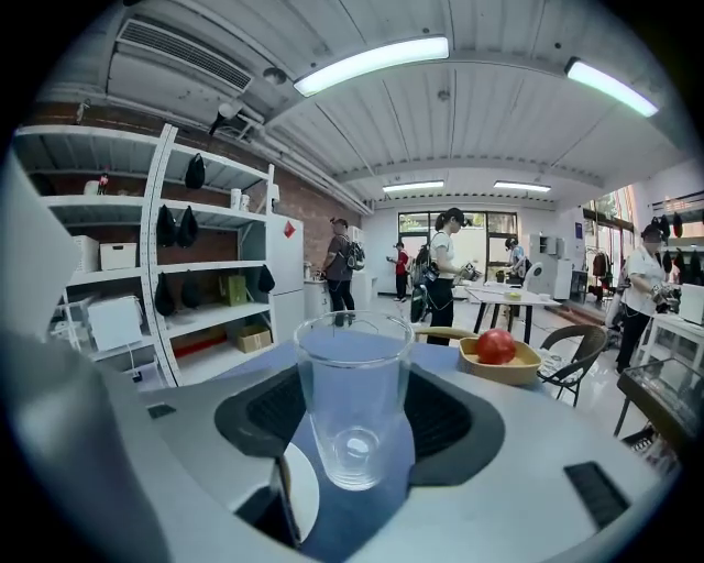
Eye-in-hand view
Q1. Distance of the point at (336, 260) from the lens? I need it in feet.
A1. In this image, the depth of the point at (336, 260) is roughly 7.6 feet.

Q2. Compare the depth of the point at (294, 312) and the point at (288, 169). Which is farther?
A2. Of the point at (294, 312) and the point at (288, 169), the one farther from the camera is the point at (288, 169).

Q3. What's the straight distance from the point at (374, 152) over to the point at (378, 203)? I need it in feet.
A3. The point at (378, 203) lies at a distance from the point at (374, 152) of about 7.8 feet.

Q4. The point at (378, 203): how much farther than the point at (374, 152)? I need it in feet.
A4. The additional distance from the camera to the point at (378, 203), beyond the point at (374, 152), is 7.7 feet.

Q5. What distance separates the point at (282, 185) from the camera? I need it in feet.
A5. The z-distance from the camera to the point at (282, 185) is 7.4 feet.

